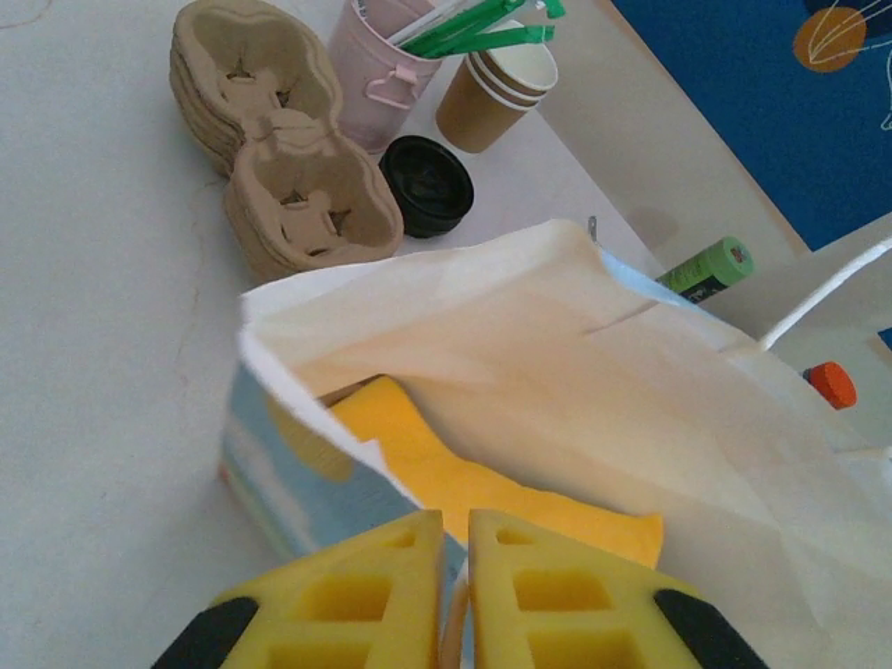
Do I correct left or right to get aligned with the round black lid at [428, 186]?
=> left
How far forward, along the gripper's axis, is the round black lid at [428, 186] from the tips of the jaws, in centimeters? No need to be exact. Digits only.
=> 45
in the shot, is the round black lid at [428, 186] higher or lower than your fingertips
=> higher
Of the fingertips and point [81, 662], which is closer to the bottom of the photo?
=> point [81, 662]
